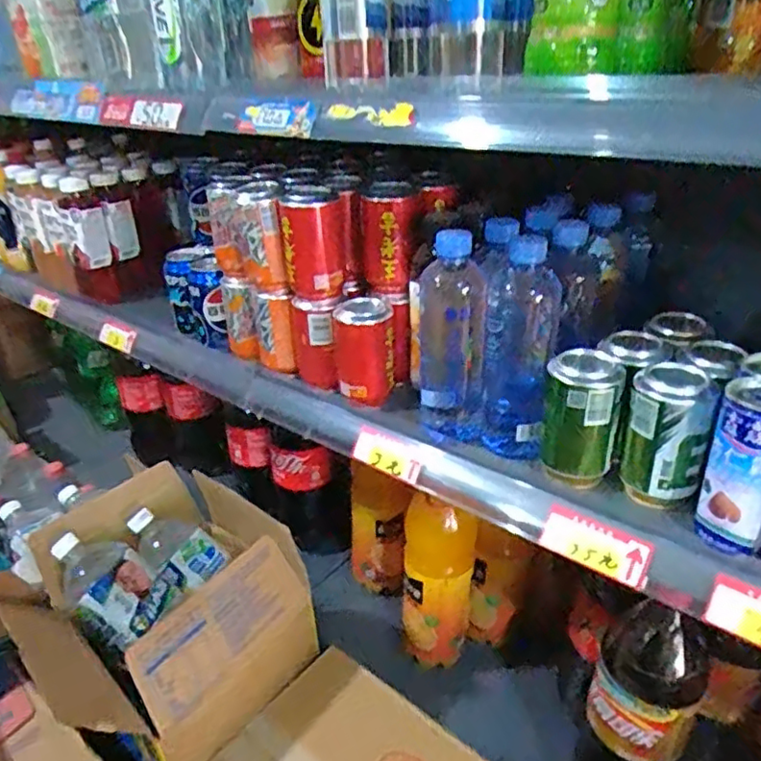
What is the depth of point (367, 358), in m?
0.677
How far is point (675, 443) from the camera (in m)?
0.515
